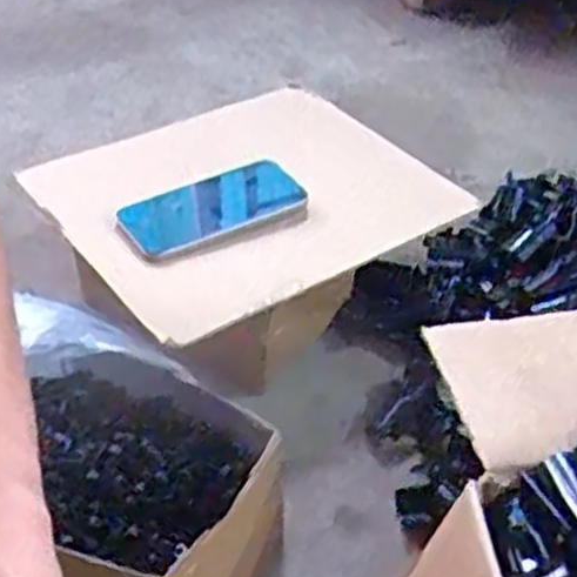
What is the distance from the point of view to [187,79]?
3.994 ft

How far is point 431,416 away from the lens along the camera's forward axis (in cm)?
67.8

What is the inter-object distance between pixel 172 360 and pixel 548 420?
0.856 ft

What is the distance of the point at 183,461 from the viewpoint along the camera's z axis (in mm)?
604

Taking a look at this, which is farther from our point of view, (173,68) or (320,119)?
(173,68)

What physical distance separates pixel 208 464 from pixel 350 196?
263 millimetres

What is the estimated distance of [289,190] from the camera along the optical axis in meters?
0.753

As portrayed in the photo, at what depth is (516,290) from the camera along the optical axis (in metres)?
0.783

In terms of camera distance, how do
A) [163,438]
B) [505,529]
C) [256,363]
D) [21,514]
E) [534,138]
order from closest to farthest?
1. [21,514]
2. [505,529]
3. [163,438]
4. [256,363]
5. [534,138]

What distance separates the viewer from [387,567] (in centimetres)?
61.1

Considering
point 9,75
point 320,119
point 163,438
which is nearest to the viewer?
point 163,438

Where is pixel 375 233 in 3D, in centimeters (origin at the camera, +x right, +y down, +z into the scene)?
(6.9, -4.4, 72.5)

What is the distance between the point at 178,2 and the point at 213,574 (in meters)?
1.051

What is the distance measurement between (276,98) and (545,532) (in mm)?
548

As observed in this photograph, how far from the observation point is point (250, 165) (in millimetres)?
775

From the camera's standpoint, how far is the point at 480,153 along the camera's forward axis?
104.6 centimetres

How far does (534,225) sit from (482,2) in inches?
20.18

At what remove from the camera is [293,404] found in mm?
762

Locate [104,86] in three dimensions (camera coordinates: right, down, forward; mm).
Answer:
(-243, -266, 1206)

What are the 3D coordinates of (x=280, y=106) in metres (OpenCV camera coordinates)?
(-0.008, -0.174, 0.876)

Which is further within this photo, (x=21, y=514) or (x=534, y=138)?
(x=534, y=138)

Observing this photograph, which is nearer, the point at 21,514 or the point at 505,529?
the point at 21,514

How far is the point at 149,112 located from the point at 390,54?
0.378 meters
